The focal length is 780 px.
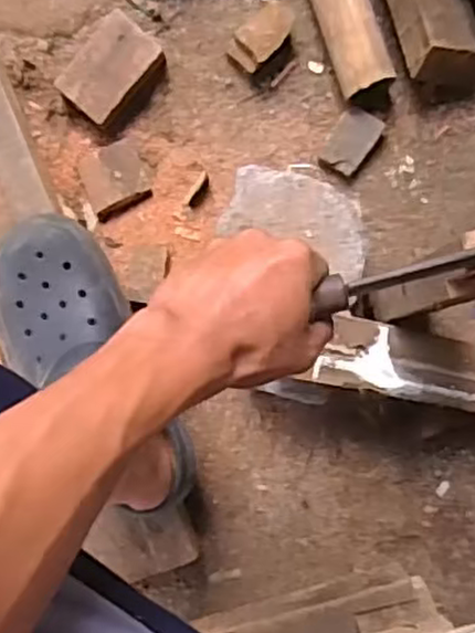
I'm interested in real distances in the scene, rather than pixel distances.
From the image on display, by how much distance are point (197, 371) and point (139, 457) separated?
0.27 metres

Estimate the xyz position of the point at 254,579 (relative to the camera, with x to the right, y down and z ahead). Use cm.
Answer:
(1.7, 26.6, 76.9)

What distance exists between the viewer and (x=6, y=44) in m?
0.79

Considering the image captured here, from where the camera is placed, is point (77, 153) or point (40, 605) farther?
point (77, 153)

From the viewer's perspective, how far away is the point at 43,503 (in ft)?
0.91

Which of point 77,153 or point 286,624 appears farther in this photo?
point 77,153

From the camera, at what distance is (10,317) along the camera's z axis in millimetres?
654

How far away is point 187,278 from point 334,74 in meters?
0.42

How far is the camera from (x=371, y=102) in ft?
2.50

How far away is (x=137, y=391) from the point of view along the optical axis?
33.4 centimetres

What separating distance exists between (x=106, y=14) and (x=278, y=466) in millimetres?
479

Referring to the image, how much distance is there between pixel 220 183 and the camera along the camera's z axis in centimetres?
77.8

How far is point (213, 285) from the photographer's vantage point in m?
0.40

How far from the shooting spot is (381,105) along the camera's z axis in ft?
2.52

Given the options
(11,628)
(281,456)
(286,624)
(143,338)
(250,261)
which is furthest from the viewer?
(281,456)

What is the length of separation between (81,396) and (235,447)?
1.511ft

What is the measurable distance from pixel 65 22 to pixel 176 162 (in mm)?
178

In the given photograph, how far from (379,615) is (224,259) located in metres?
0.42

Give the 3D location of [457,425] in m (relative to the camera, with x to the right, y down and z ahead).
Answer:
(0.208, 0.105, 0.740)

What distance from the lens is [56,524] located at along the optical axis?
0.28 meters

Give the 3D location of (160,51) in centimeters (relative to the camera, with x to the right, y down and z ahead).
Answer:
(-7.6, -25.7, 77.2)

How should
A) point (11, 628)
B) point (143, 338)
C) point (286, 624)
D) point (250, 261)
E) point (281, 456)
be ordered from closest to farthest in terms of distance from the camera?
point (11, 628) < point (143, 338) < point (250, 261) < point (286, 624) < point (281, 456)

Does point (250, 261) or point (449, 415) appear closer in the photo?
point (250, 261)
